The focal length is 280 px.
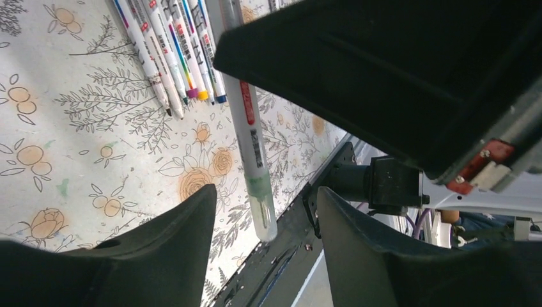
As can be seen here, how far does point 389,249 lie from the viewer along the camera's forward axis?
68 millimetres

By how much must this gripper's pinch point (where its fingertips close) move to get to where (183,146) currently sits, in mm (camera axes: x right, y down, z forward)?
(-80, -28, 103)

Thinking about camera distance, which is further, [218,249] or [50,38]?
[218,249]

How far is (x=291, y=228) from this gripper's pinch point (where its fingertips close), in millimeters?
253

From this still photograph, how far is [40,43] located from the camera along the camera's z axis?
17.1 centimetres

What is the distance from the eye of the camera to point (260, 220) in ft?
0.439

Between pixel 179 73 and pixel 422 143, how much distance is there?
0.213m

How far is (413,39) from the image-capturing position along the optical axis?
8.1cm

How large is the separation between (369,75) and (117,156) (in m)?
0.192

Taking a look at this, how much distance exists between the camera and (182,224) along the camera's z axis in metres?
0.094

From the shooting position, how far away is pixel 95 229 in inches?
7.62

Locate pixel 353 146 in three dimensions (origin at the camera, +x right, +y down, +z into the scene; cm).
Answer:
(16.9, -2.2, 57.2)

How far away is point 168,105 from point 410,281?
22.5cm

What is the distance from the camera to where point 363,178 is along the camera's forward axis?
0.434m

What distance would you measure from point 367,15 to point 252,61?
0.124 ft

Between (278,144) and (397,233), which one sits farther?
(278,144)

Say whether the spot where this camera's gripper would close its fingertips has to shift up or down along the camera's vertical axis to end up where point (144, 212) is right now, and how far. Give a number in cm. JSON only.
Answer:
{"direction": "down", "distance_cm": 2.6}

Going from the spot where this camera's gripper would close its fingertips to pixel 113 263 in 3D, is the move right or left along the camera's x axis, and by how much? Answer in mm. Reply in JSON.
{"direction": "left", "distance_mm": 29}

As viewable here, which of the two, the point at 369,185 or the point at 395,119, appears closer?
the point at 395,119

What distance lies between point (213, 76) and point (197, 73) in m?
0.021

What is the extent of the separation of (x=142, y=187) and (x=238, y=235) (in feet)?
0.408

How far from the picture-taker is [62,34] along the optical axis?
7.11 inches

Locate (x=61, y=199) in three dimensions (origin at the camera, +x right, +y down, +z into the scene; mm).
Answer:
(-138, 28, 178)

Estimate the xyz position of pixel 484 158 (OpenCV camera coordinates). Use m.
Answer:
(0.061, 0.001, 0.078)

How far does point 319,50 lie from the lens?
0.286ft

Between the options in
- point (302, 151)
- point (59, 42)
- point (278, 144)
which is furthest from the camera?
point (302, 151)

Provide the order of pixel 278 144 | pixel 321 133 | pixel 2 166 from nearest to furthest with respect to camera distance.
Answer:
1. pixel 2 166
2. pixel 278 144
3. pixel 321 133
